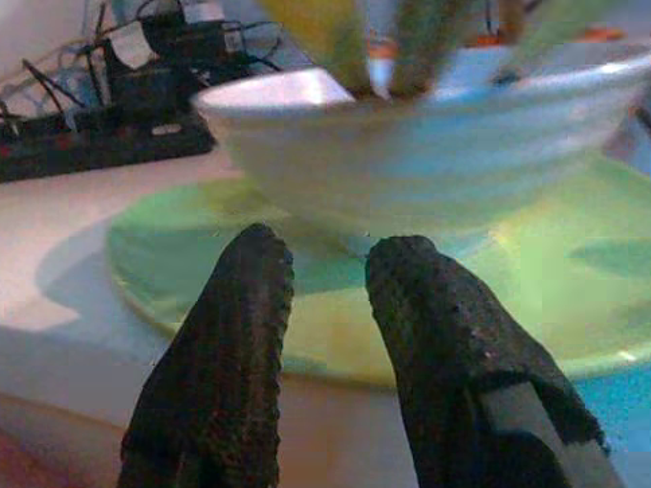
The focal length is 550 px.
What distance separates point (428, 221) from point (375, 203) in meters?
0.019

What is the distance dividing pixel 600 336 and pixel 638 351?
2.2 centimetres

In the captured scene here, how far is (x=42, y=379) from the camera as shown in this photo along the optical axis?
20.5cm

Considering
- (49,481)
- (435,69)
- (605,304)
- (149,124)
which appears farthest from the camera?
(149,124)

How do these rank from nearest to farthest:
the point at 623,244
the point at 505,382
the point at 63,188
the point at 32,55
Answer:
the point at 505,382, the point at 623,244, the point at 63,188, the point at 32,55

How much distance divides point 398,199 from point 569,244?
76 mm

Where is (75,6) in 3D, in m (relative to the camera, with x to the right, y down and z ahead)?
(-0.336, -0.321, 0.687)

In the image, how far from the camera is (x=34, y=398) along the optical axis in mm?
216

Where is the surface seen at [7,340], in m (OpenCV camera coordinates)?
(-0.124, 0.038, 0.204)

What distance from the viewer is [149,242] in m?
0.230

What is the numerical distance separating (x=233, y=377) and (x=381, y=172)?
93 millimetres

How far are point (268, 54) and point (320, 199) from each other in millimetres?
572

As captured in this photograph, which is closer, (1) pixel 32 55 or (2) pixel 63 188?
(2) pixel 63 188

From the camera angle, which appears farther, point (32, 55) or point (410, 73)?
point (32, 55)

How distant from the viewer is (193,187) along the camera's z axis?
0.963ft

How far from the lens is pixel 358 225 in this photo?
6.84 inches

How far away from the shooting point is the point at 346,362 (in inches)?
5.54

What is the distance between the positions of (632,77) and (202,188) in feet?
0.684

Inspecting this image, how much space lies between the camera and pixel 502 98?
132 millimetres

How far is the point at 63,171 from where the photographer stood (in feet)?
1.473

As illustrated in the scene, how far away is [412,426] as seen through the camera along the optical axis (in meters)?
0.078

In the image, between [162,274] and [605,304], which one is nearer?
[605,304]

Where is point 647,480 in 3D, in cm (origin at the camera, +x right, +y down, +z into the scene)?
(7.0, 5.2, 12.6)
